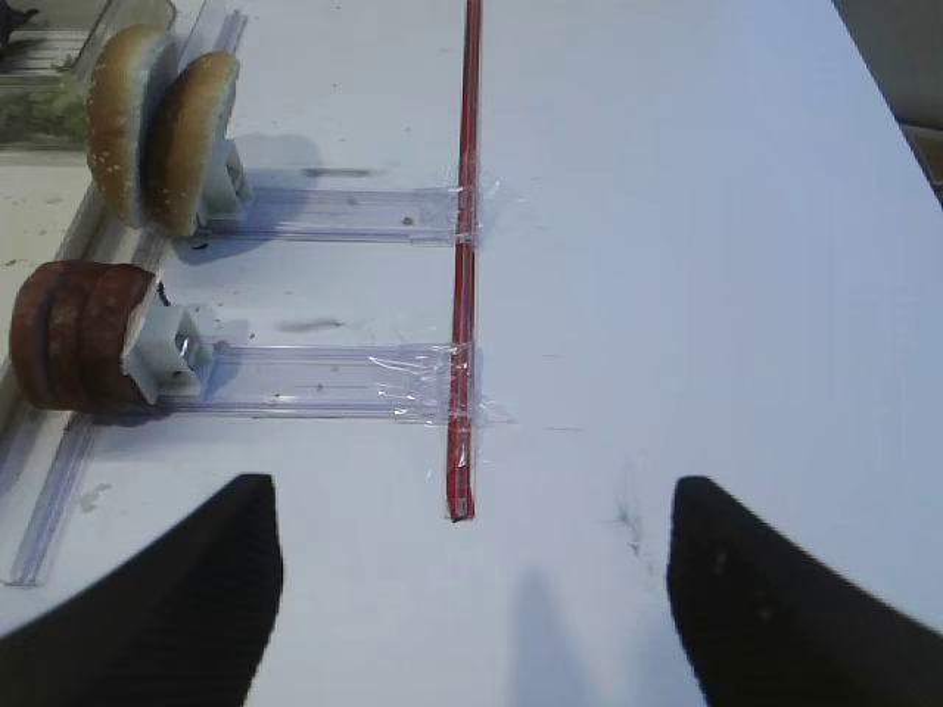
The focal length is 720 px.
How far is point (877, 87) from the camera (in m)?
0.48
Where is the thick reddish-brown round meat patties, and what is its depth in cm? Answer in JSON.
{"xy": [72, 333], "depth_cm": 28.2}
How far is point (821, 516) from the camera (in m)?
0.30
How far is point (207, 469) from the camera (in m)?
0.31
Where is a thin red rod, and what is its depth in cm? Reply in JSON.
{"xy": [467, 221], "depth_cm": 40.0}
